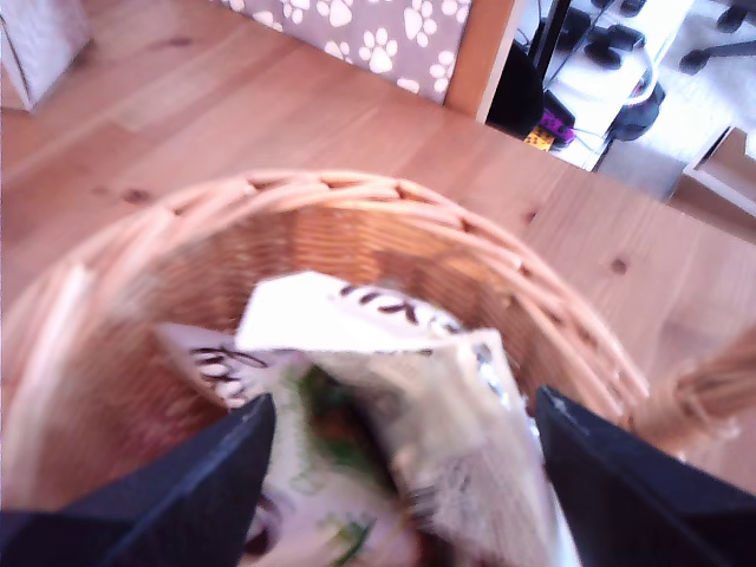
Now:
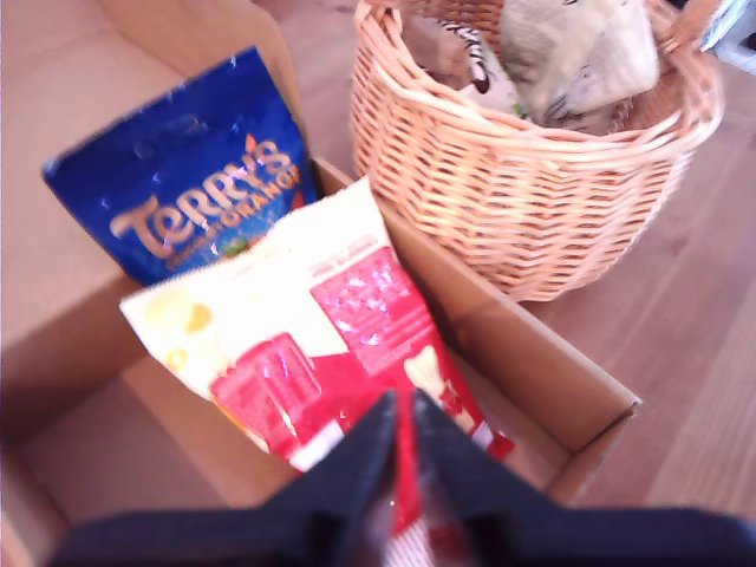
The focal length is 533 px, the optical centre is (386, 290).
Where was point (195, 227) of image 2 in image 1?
out of view
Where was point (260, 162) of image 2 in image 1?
out of view
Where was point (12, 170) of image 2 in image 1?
out of view
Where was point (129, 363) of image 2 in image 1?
out of view
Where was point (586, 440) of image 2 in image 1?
out of view
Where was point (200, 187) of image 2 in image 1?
out of view
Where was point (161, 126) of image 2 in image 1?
out of view
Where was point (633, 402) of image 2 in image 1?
out of view
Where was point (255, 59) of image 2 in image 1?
out of view
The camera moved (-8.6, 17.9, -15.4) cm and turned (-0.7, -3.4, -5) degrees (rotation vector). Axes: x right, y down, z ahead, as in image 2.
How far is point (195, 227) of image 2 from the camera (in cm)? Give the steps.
In image 1: out of view, so can't triangulate
Depth by eye ≈ 24.2 cm
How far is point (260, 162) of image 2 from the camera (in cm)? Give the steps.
In image 1: out of view, so can't triangulate
Depth by eye ≈ 25.6 cm
